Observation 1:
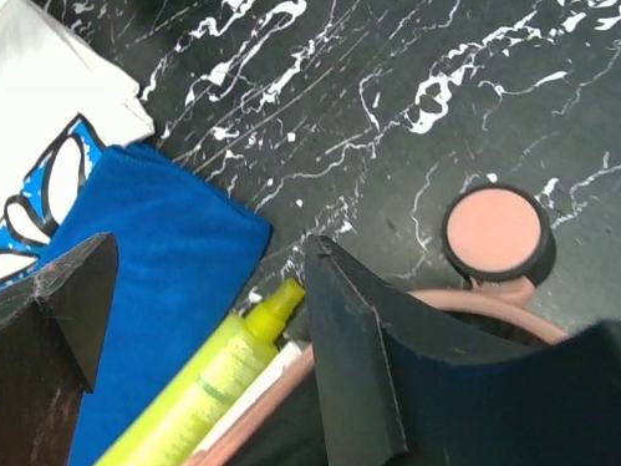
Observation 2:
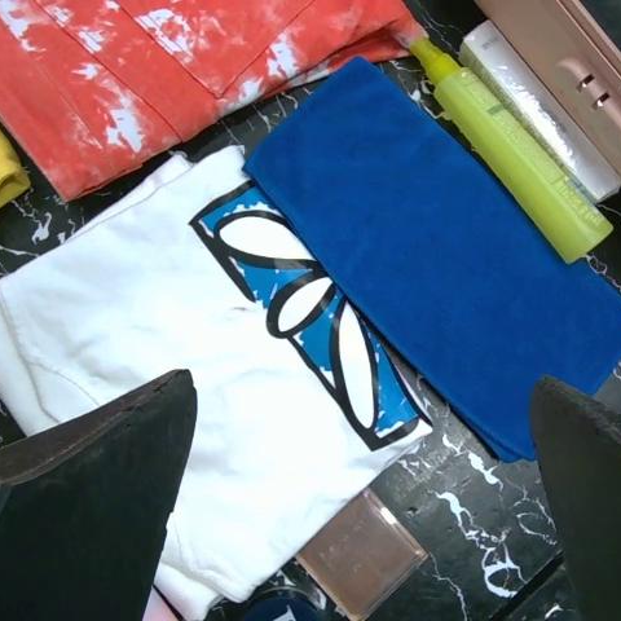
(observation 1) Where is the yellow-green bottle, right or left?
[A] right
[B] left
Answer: [B] left
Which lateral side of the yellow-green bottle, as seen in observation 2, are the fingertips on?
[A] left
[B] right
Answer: [A] left
